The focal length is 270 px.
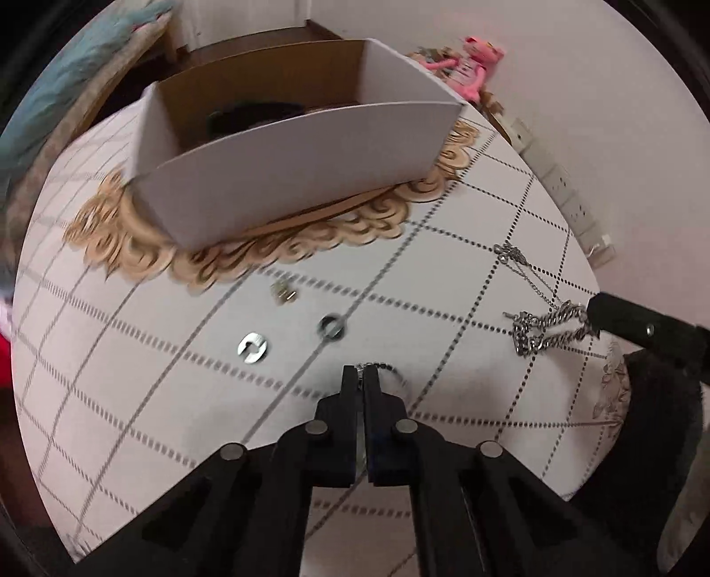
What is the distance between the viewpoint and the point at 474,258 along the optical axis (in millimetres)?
169

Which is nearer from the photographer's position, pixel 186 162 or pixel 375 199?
pixel 186 162

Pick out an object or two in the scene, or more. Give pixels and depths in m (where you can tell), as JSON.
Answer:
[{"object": "thin beaded chain", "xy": [385, 367]}, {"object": "open white box", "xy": [302, 133], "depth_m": 0.103}]

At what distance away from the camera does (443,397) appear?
137 mm

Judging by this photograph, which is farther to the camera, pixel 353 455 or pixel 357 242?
pixel 357 242

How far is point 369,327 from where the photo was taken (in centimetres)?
14.4

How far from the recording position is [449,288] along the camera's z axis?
15.8 cm

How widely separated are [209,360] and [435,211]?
17.0cm

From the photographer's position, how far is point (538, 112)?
0.45 metres

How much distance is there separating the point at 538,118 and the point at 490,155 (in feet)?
1.76

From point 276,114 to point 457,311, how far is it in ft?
0.65

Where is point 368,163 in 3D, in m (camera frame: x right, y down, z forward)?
(0.006, -0.080, 0.144)

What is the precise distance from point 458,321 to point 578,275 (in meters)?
0.15

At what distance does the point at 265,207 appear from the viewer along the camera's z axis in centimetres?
14.0

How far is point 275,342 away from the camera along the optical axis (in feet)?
0.44

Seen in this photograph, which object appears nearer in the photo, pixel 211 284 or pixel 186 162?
pixel 186 162

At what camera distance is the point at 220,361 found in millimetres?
127

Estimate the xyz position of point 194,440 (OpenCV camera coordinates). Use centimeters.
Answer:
(-8.5, 7.3, 11.0)
